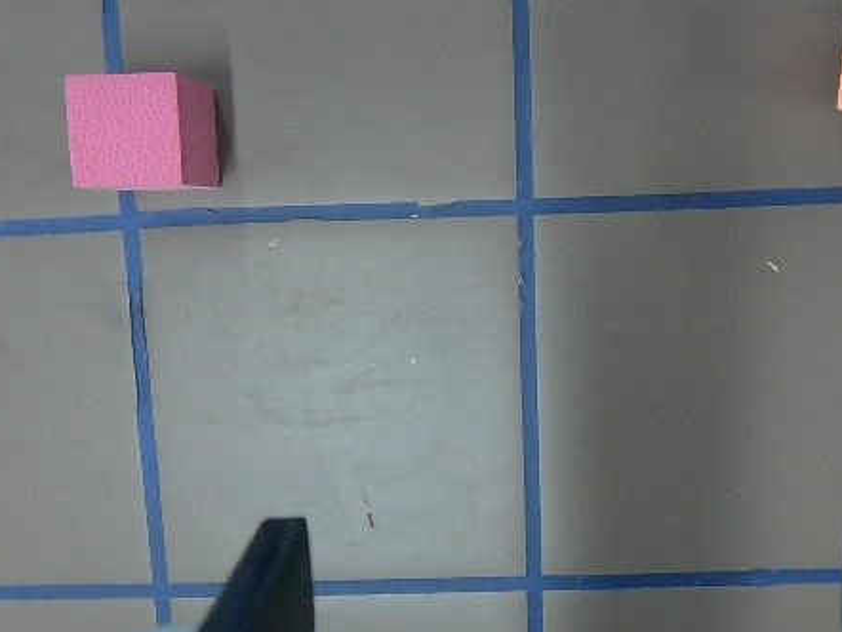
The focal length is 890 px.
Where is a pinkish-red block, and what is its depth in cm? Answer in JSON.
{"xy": [143, 128], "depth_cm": 46.9}
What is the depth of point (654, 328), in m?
0.54
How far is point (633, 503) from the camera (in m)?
0.56
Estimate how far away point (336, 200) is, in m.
0.53
